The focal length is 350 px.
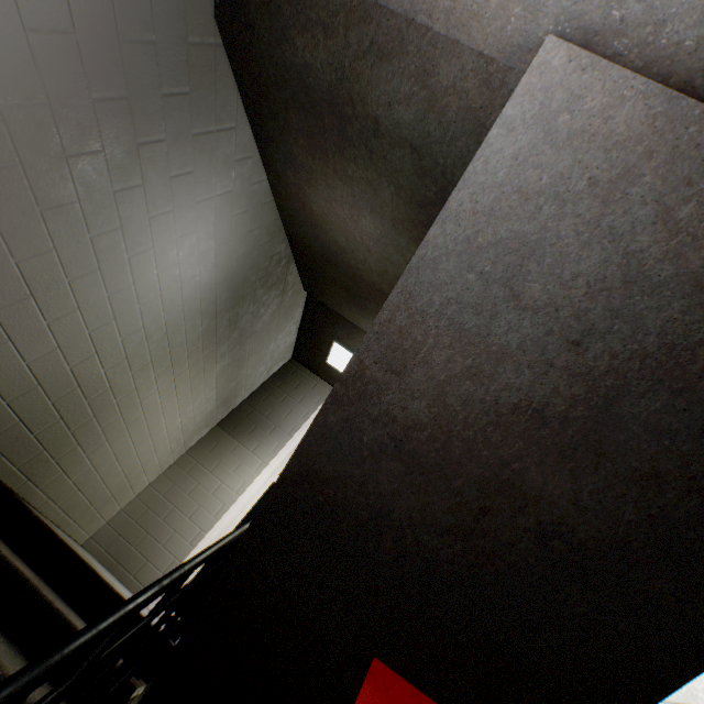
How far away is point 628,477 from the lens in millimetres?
1097

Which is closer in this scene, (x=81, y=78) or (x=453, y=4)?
(x=453, y=4)

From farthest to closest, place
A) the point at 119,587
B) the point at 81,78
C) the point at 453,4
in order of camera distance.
the point at 119,587
the point at 81,78
the point at 453,4

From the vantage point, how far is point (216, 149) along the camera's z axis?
213 centimetres

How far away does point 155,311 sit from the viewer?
2502 mm

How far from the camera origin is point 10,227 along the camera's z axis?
58.4 inches

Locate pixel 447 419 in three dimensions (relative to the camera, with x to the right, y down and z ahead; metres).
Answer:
(0.33, 0.24, 1.24)

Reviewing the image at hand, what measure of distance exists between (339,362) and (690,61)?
439 cm

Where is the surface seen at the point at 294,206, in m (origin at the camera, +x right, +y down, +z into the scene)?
(-0.46, -1.16, 2.80)

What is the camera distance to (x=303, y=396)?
17.5 feet

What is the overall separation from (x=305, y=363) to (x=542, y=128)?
4863 millimetres

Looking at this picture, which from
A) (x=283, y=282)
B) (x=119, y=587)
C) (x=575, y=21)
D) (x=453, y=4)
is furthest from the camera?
(x=283, y=282)

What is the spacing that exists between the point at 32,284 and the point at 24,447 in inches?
46.6

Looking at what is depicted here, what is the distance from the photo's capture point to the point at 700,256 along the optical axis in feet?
3.14

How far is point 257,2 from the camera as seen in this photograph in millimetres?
1552

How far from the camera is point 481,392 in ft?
3.90

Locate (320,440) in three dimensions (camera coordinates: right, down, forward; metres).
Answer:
(-0.13, 0.35, 1.41)

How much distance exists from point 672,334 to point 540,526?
0.73 m

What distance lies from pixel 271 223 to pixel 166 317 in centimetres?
118

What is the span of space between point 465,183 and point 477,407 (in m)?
0.73

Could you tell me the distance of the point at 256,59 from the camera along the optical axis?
1748 millimetres

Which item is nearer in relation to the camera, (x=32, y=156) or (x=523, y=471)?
(x=523, y=471)
